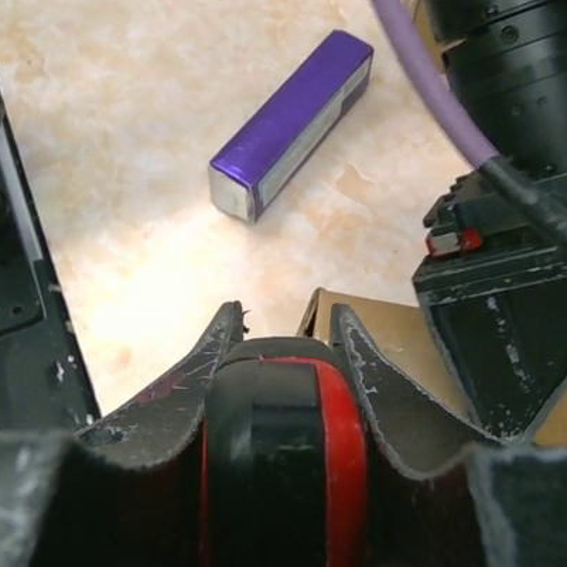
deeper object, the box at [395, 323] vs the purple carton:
The purple carton.
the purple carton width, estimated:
5cm.
